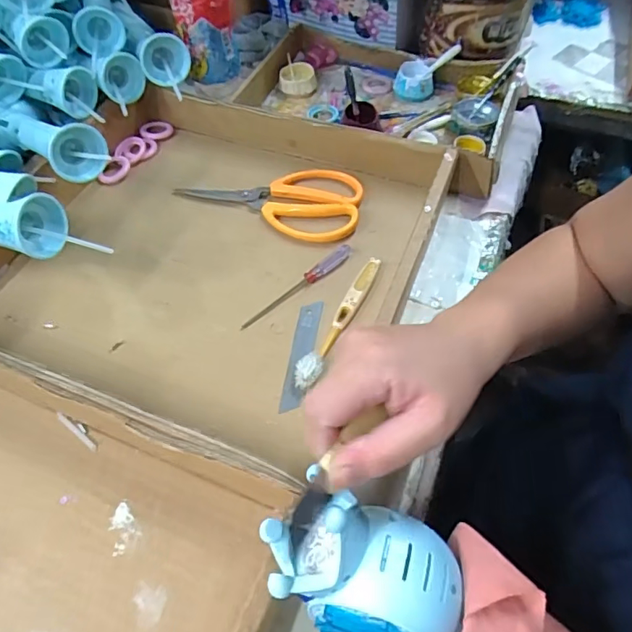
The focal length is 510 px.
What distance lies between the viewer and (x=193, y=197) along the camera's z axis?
511 millimetres

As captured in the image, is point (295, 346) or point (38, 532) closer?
point (38, 532)

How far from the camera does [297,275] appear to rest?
447mm

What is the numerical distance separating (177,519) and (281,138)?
1.257 ft

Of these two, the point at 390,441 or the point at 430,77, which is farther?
the point at 430,77

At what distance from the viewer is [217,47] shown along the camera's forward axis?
20.67 inches

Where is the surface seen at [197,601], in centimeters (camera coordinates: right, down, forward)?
(-7.1, 17.0, 31.9)

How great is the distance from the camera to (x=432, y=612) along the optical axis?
0.248m

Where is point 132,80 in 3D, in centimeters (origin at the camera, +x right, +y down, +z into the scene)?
(-19.7, -25.4, 52.5)

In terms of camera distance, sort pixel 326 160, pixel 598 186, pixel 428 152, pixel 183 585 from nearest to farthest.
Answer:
pixel 183 585
pixel 428 152
pixel 326 160
pixel 598 186

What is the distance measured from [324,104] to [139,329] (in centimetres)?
35.4

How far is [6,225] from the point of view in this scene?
1.218ft

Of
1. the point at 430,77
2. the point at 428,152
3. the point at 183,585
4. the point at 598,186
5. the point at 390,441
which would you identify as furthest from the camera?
the point at 598,186

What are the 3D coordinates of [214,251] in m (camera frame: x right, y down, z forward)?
(-0.096, -0.062, 0.473)

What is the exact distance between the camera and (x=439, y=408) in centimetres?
24.8

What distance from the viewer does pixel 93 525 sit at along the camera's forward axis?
0.345m

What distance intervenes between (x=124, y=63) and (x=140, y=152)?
92mm

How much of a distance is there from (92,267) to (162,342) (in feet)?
0.381

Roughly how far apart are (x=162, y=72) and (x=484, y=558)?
1.680 feet

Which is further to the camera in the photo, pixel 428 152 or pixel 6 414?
pixel 428 152

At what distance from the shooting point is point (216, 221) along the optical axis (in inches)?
19.46

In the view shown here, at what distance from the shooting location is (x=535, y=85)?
0.613 metres

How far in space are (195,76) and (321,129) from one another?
0.164m
